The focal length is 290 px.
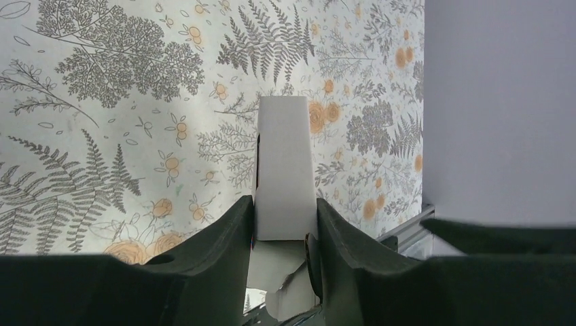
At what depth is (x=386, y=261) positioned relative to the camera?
0.236 ft

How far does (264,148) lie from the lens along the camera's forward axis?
14.6 cm

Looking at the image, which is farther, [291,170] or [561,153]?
[561,153]

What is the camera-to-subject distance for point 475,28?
620 mm

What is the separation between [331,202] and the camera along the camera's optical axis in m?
0.459

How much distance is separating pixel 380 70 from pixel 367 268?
1.734ft

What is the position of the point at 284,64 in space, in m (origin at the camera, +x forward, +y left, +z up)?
(0.374, 0.007, 0.130)

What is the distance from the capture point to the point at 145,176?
26.8 cm

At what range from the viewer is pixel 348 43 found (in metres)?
0.462

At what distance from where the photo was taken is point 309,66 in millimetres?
405

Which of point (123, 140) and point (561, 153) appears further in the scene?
point (561, 153)

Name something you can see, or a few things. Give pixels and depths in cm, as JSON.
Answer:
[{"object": "box", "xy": [283, 173], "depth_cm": 13.9}]

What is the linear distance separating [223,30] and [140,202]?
0.195 m

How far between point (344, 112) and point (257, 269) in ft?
1.202

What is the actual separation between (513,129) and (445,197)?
8.45 inches

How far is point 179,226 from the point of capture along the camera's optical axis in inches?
11.61

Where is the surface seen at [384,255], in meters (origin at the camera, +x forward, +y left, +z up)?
(0.077, -0.025, -0.024)

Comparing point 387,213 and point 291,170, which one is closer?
point 291,170
